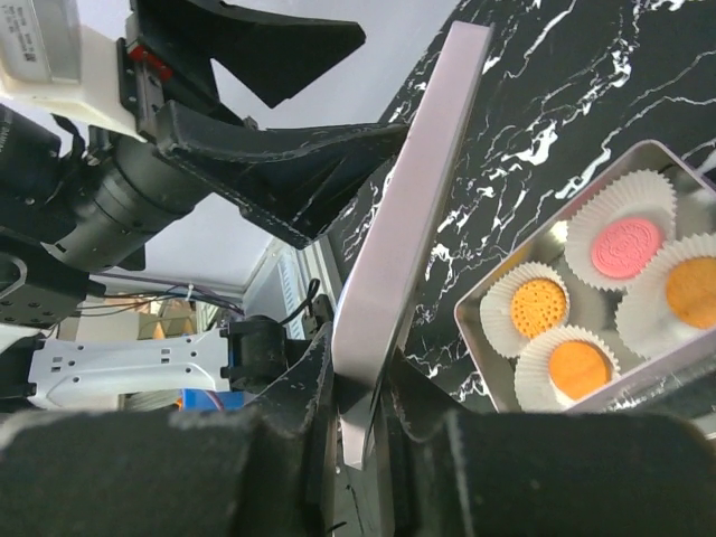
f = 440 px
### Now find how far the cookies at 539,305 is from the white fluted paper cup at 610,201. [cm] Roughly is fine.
~9 cm

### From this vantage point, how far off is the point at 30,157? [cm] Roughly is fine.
~21 cm

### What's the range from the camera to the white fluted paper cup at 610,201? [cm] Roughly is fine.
~30 cm

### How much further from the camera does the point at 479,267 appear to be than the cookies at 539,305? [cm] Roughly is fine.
~7 cm

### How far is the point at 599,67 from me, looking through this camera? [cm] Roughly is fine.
~35 cm

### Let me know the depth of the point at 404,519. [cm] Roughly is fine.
~6 cm

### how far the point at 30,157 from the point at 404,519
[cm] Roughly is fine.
~24 cm

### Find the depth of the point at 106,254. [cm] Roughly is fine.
~25 cm

